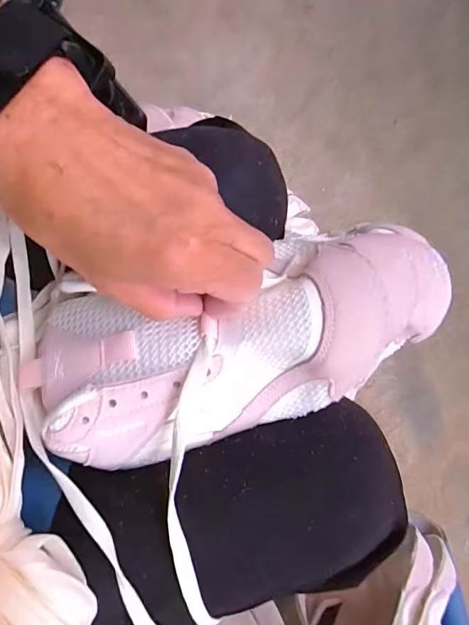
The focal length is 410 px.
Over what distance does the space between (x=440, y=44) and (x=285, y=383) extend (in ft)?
3.189

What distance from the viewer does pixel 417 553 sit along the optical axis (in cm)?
42.0

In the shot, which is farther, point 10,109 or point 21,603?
point 21,603

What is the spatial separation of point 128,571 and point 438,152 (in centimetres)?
91.4

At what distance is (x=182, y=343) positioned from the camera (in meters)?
0.211

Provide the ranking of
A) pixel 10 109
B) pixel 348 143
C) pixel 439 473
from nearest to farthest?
pixel 10 109 < pixel 439 473 < pixel 348 143

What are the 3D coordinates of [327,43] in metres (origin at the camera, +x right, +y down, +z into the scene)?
(0.190, -0.551, 0.830)

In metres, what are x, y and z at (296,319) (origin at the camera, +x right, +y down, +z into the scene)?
(0.030, 0.004, 0.197)

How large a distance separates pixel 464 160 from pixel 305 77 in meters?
0.371

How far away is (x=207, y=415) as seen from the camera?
0.216 m

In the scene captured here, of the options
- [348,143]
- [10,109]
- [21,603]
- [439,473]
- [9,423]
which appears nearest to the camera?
[10,109]

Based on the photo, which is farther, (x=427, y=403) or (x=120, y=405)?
(x=427, y=403)

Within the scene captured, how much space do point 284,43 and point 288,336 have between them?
828 millimetres

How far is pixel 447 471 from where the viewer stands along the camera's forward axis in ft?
2.299

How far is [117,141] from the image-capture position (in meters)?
0.153

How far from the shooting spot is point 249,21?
0.814 m

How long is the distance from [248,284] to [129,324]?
75mm

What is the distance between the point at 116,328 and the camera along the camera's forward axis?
0.219 metres

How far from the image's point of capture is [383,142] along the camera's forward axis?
811mm

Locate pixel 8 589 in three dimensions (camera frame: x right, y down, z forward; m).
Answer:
(-0.099, 0.122, 0.178)

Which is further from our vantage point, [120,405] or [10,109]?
[120,405]

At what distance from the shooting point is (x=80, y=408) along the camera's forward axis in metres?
0.201

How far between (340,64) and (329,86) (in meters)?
0.060
